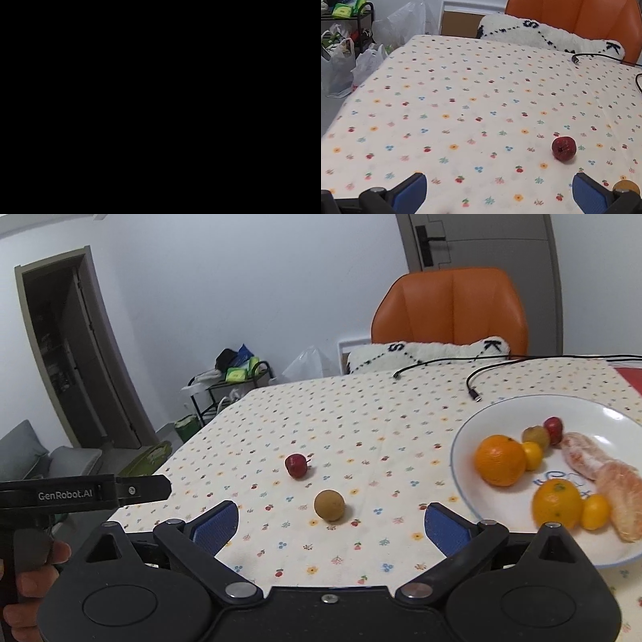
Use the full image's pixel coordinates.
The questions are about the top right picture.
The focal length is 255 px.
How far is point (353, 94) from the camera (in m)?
0.281
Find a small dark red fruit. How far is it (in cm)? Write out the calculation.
Pixel: (564, 148)
Endpoints: (551, 150), (576, 150)
Apparent size = 576 - 551 = 25 px
Actual size: about 2.5 cm
Distance = focal length * actual size / apparent size = 255 * 2.5 / 25 = 25.5 cm
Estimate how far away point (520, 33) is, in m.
0.735
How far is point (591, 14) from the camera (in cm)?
78.3
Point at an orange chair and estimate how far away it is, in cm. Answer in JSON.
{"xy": [575, 1], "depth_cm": 78.9}
